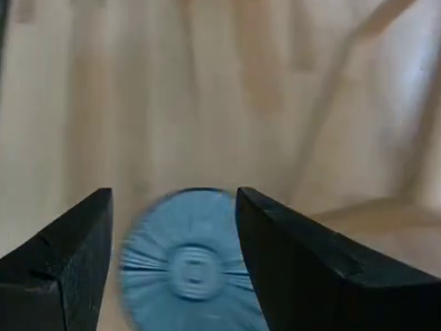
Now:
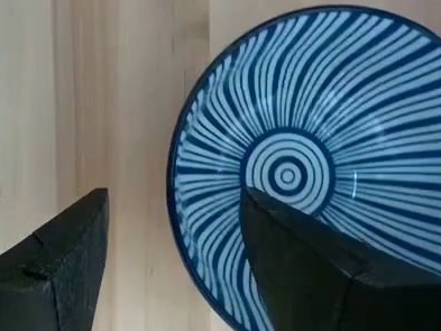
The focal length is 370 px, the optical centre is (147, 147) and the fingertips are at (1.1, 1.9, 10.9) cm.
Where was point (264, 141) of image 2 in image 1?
[179, 251]
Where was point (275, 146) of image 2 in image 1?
[185, 254]
